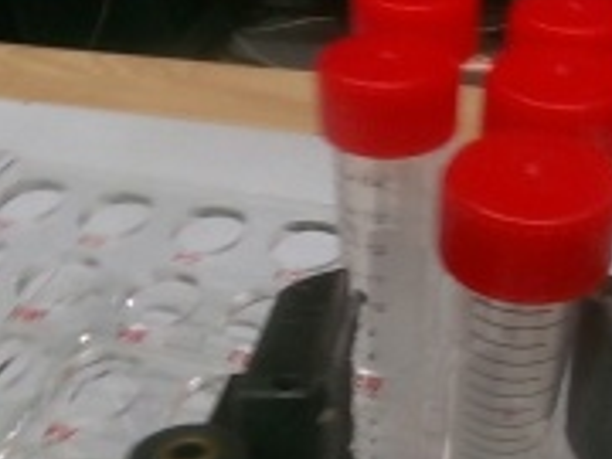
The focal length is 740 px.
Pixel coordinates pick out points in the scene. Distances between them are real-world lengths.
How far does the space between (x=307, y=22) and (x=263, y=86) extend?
1682mm

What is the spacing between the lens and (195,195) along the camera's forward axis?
185 millimetres

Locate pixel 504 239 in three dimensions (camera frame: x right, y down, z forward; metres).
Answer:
(0.021, 0.001, 0.076)

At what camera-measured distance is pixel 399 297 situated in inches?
4.02

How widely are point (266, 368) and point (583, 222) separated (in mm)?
37

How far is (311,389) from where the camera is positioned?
7.3 centimetres

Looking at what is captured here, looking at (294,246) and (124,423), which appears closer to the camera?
(124,423)

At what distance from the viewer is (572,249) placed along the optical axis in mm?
76

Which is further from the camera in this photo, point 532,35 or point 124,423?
point 124,423

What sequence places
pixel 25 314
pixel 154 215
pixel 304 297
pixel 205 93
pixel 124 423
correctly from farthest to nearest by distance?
pixel 205 93 > pixel 154 215 > pixel 25 314 > pixel 124 423 > pixel 304 297

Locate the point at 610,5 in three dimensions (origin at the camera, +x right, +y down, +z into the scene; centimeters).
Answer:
(4.8, -3.6, 11.6)

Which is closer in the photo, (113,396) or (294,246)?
(113,396)

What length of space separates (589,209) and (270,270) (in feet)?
0.309

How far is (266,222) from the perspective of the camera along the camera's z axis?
17.3cm

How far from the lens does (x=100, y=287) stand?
161 millimetres

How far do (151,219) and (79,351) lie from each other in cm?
4.2

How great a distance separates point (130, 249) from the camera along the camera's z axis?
0.560 ft

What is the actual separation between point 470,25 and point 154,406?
86 mm

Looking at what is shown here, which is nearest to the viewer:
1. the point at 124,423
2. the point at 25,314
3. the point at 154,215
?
the point at 124,423

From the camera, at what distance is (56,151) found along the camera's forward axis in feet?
1.139

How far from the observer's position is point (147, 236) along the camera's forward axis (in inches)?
6.85

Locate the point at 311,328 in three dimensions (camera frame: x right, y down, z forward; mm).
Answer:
(1, 12, 86)

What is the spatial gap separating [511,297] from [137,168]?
0.906ft
